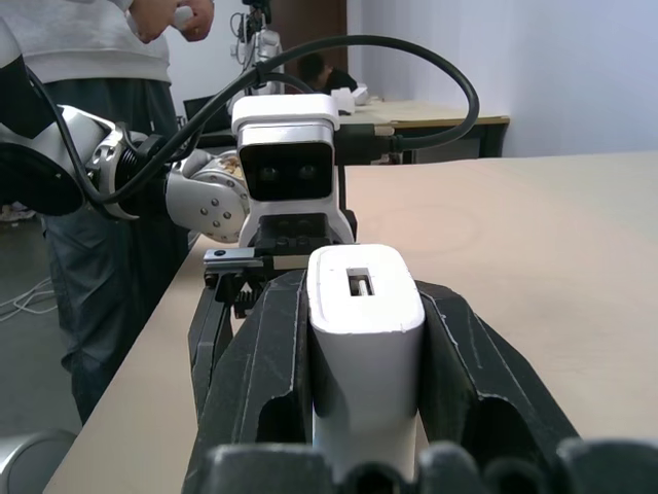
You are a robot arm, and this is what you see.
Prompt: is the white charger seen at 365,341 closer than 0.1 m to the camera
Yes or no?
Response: yes

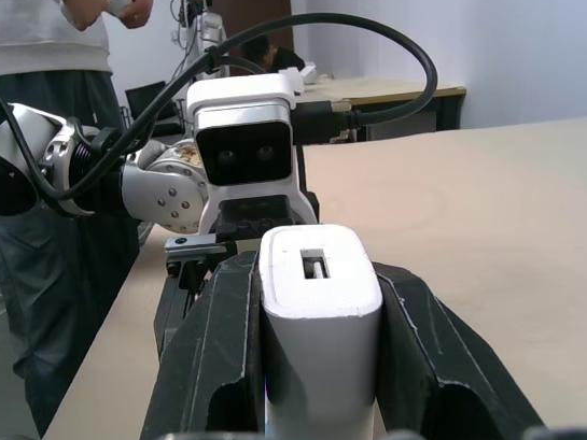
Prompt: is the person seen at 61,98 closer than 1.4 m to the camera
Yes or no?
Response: yes

